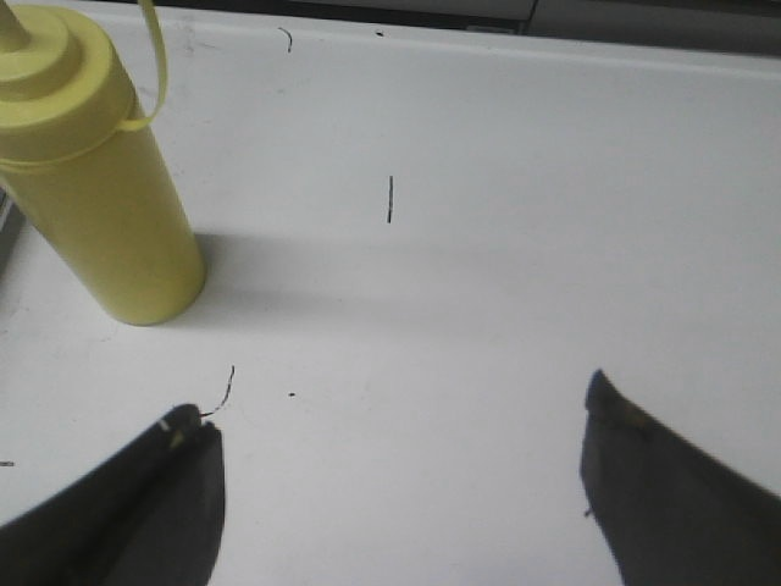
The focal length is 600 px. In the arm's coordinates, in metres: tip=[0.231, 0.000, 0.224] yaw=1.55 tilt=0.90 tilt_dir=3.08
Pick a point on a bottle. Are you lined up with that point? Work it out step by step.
Bottle: at (82, 171)
Where the gripper would land, going straight down: (380, 562)
Error right in the picture: about -0.115 m
Error up in the picture: about 0.121 m
Picture right, in the arm's axes = (cos(yaw), sin(yaw)) = (cos(1.55), sin(1.55)) = (0.021, 1.000)
Picture up, in the arm's axes = (-sin(yaw), cos(yaw)) = (-1.000, 0.021)
Move = error right * picture right + error up * picture up = -0.115 * (0.021, 1.000) + 0.121 * (-1.000, 0.021) = (-0.123, -0.112) m
New position = tip + move = (0.231, 0.000) + (-0.123, -0.112) = (0.108, -0.112) m
Distance to move = sqrt((-0.123)^2 + (-0.112)^2) = 0.166 m
Lined up (within 0.02 m)? 0.166 >= 0.02, so no
